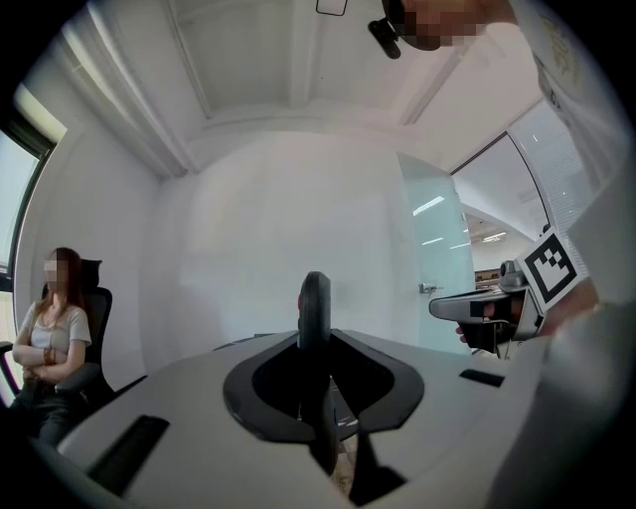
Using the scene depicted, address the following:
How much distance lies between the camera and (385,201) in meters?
1.201

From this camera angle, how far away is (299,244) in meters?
1.054

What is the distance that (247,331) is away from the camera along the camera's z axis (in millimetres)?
913

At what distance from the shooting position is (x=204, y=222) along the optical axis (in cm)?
98.4

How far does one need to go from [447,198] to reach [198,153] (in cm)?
262.1

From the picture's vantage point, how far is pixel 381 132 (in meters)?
1.449

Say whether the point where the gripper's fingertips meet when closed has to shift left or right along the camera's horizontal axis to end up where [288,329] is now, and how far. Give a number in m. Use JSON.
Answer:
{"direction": "left", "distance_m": 0.207}

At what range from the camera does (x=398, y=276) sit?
3.646 feet

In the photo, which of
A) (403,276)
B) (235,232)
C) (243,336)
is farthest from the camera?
(403,276)

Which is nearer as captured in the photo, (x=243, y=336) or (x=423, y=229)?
(x=243, y=336)

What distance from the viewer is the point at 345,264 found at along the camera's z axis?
1071 mm

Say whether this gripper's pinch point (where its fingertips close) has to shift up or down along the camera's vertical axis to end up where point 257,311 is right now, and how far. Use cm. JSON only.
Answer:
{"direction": "down", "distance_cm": 32.9}

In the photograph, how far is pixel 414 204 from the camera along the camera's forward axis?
47.35 inches

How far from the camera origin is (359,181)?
1.199 meters

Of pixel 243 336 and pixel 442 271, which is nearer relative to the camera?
pixel 243 336

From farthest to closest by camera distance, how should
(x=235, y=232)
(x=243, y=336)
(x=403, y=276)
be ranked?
(x=403, y=276), (x=235, y=232), (x=243, y=336)

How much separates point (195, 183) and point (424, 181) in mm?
2189

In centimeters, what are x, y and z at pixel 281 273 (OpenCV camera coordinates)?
(-24.7, 12.7, 100.6)

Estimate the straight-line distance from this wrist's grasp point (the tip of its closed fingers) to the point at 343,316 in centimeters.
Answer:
99.3

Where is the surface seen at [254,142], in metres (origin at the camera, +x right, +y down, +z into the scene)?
(-0.589, -1.059, 1.150)

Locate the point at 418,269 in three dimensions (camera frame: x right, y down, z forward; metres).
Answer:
(0.841, 0.121, 1.110)

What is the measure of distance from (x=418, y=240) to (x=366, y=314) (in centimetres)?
78.1

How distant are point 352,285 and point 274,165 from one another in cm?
115.7

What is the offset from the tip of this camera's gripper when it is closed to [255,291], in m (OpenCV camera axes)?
(-0.430, 0.195, 0.855)

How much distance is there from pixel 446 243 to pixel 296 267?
140.7cm

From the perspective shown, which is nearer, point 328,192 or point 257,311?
point 257,311

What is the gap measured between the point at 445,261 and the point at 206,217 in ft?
6.853
